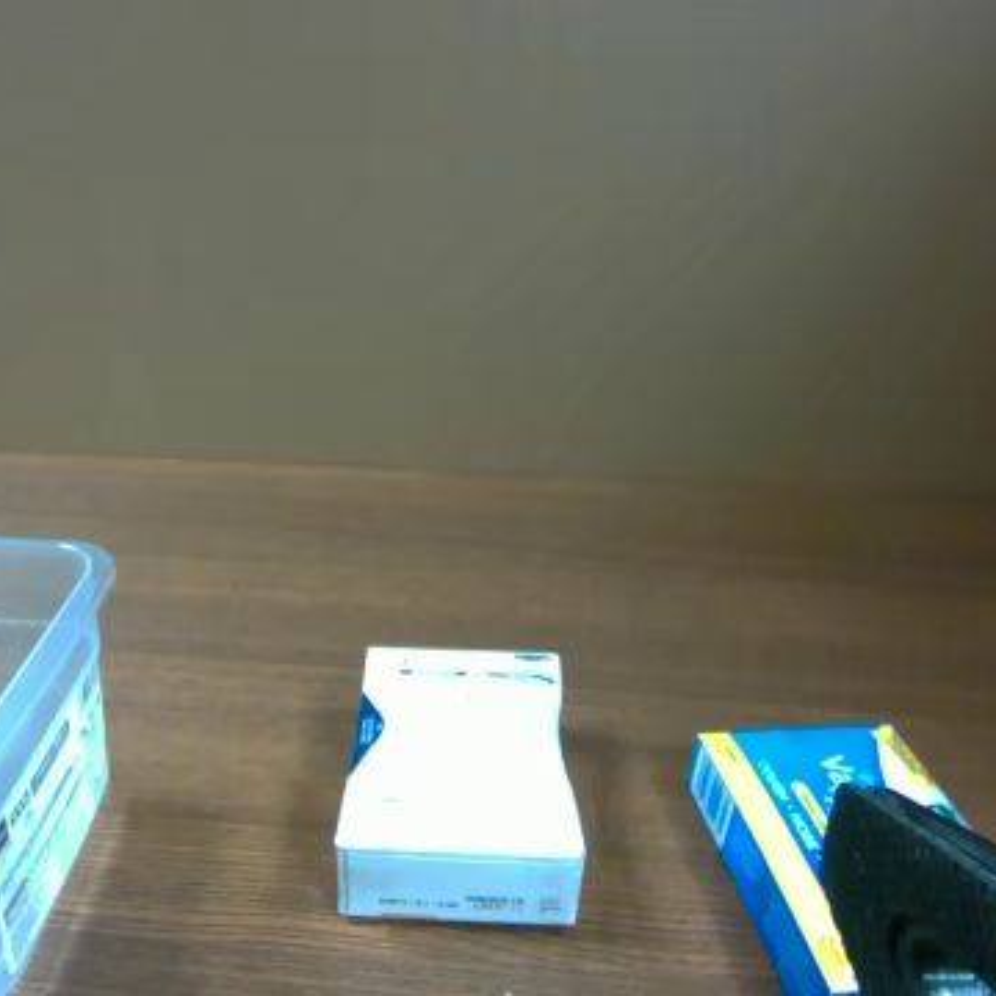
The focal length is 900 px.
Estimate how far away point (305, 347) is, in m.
0.60
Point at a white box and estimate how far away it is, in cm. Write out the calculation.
Pixel: (460, 845)
Edge pixels: (347, 780), (570, 790)
Apparent size = √((570 − 347)² + (790 − 780)²) = 223 px
True size ≈ 7.6 cm
Distance from the camera = focal length × true size / apparent size = 900 × 7.6 / 223 = 30.7 cm
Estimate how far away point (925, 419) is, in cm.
61.2
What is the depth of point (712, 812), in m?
0.34
